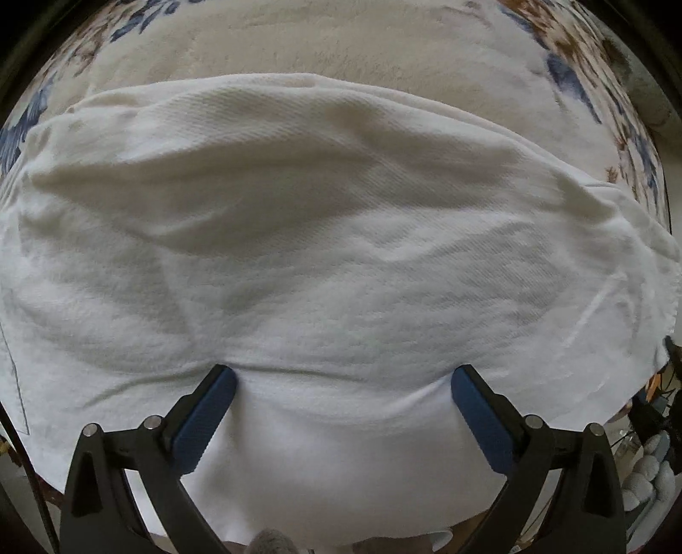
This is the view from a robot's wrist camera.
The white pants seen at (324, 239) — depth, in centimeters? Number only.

8.9

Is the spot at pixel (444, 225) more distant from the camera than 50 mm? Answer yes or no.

yes

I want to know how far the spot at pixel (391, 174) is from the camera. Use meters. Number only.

0.083

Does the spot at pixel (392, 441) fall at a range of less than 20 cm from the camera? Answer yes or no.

yes

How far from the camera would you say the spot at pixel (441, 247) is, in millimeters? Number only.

90

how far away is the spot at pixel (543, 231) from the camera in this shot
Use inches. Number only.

3.6

